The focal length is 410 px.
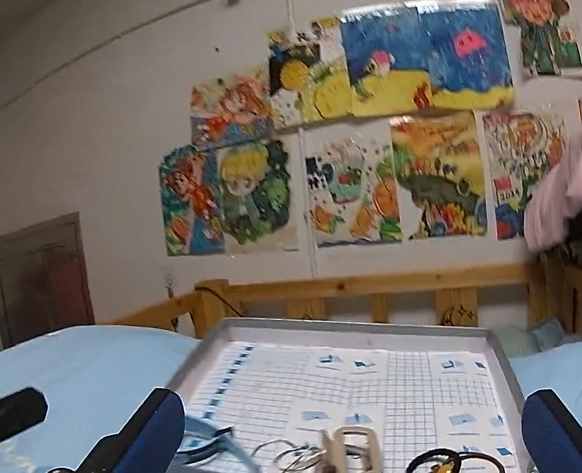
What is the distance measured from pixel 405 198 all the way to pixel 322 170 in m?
0.266

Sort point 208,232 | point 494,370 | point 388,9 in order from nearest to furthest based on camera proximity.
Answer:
point 494,370 → point 388,9 → point 208,232

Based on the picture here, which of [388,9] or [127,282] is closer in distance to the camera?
[388,9]

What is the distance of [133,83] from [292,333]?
4.481 ft

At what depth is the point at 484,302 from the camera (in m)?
1.076

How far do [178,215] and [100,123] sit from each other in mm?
581

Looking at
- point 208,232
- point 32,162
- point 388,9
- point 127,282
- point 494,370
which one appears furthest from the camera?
point 32,162

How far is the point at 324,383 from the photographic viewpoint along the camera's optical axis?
43.2 cm

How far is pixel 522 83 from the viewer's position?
1025 mm

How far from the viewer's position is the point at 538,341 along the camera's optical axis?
3.046 ft

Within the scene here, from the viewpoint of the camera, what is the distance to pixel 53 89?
1660 millimetres

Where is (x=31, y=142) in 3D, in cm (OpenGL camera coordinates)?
(-131.2, 49.2, -173.0)

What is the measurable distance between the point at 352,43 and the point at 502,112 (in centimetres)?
51.0

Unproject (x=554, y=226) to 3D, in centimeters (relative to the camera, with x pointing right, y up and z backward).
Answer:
(59.0, 3.5, -79.1)

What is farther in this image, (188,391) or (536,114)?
(536,114)

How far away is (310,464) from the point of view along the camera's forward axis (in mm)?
315

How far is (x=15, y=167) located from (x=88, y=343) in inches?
71.01

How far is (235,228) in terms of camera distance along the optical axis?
1.355 meters

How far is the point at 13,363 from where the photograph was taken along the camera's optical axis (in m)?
0.475

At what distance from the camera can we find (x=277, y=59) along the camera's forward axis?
1275mm

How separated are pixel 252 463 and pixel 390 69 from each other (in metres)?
1.144

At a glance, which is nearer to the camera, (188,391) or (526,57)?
(188,391)

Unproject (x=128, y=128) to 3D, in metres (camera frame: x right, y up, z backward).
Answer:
(-0.645, 0.428, -1.494)
